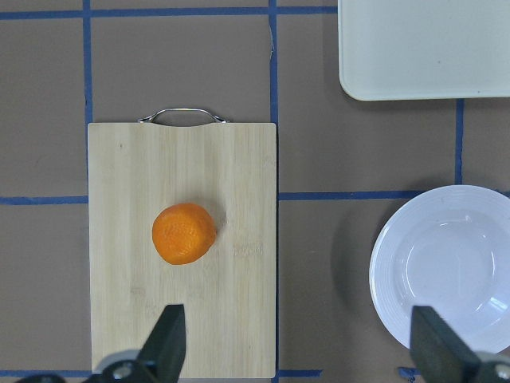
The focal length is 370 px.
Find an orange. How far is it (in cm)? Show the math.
Location: (185, 233)
Opposite edges: (156, 247), (213, 218)
Apparent size = sqrt((213 - 156)^2 + (247 - 218)^2) = 64 px
Real size: about 7.4 cm
Depth = focal length * real size / apparent size = 370 * 7.4 / 64 = 42.8 cm
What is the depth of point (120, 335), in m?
0.482
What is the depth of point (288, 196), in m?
0.488
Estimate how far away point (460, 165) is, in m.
0.484
